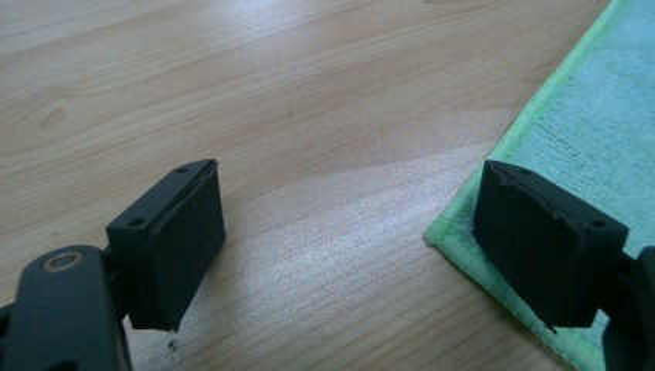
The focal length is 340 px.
So which is further, point x=320, y=212 or point x=305, y=62? Tell me briefly.
It's point x=305, y=62.
So which is further, point x=254, y=272 or point x=518, y=187? Tell me briefly.
It's point x=254, y=272.
So which is further, point x=519, y=81 or point x=285, y=206? Tell me briefly.
It's point x=519, y=81.
How far do you reckon point x=254, y=272 is from point x=519, y=81? Tell me briefly.
roughly 12.1 centimetres
how far is it point x=254, y=309 to point x=518, y=187
Tell me briefly.
Somewhere around 7.3 centimetres.
Please report the distance between the lens and point x=254, y=309. Tell me briefly.
About 9.2 centimetres from the camera.
